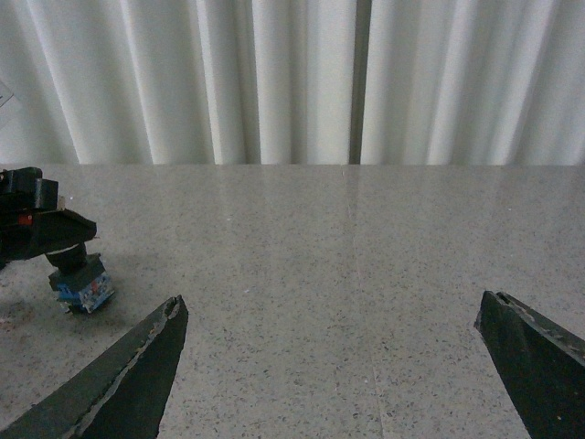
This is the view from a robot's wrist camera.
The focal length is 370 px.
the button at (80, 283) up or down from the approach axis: Down
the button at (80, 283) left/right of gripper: Left
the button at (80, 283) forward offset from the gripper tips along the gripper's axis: 6 in
